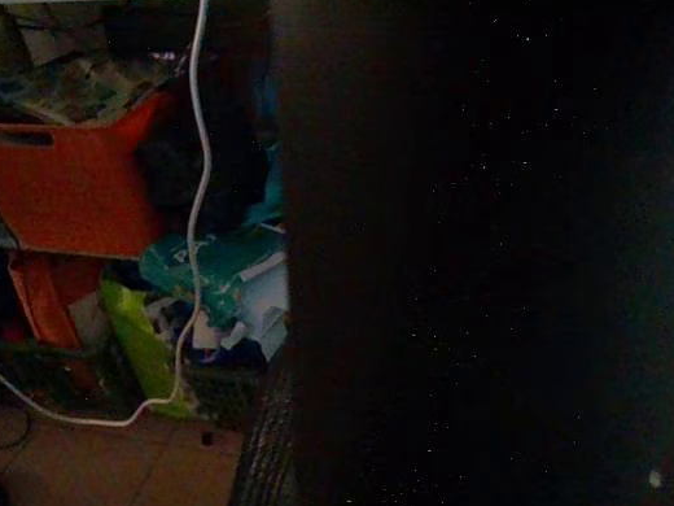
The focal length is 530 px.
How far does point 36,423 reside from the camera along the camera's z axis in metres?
1.053

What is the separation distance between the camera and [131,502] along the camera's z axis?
89.7cm

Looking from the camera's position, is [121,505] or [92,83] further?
[121,505]

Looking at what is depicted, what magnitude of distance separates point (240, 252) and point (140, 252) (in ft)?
0.509

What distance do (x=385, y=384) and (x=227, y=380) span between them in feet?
2.600

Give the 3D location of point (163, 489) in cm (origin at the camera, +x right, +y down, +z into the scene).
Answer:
(-28.7, 39.4, 90.6)

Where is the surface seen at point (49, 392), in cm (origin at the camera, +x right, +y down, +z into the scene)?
(-52.1, 25.3, 99.5)

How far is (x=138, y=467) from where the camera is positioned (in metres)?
0.947

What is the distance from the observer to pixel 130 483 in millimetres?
925

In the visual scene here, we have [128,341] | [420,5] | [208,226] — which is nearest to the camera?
[420,5]

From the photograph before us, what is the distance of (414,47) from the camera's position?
3.9cm

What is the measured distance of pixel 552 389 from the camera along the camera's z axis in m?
0.052

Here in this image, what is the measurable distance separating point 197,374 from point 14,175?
366 millimetres

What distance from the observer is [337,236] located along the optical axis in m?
0.044

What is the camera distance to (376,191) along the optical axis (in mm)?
43

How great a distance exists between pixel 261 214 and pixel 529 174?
0.657 metres

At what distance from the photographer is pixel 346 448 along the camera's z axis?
50 millimetres

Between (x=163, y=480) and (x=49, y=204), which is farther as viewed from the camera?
(x=163, y=480)

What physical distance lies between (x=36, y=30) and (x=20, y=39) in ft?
0.153

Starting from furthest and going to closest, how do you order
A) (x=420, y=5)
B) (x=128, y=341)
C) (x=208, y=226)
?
(x=128, y=341)
(x=208, y=226)
(x=420, y=5)

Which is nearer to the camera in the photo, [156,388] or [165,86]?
[165,86]

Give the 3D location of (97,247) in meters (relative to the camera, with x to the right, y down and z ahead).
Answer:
(-0.324, -0.009, 0.733)

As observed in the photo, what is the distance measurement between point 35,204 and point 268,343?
35.9cm
